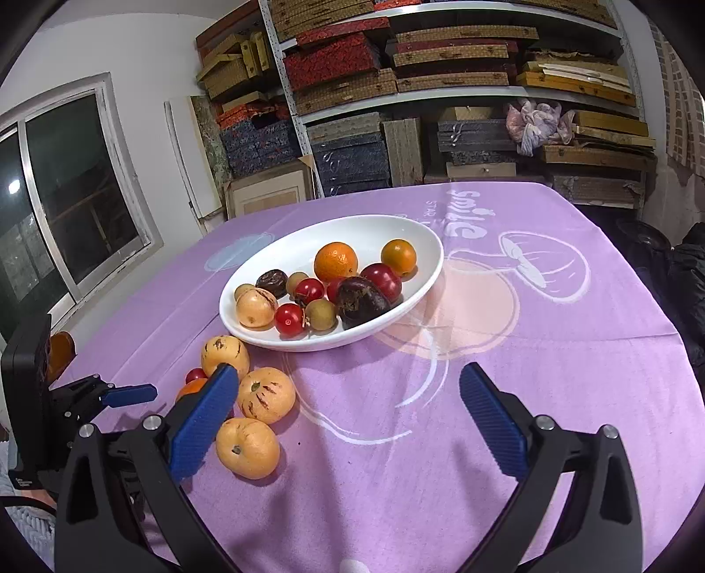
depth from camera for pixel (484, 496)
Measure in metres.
0.106 metres
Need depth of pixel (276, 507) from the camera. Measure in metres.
0.127 metres
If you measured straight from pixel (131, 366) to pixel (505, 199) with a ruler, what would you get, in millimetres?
699 millimetres
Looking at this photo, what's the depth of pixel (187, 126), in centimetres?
124.5 centimetres
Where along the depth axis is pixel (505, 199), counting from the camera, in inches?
17.6 inches
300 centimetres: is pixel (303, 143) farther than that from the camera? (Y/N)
N
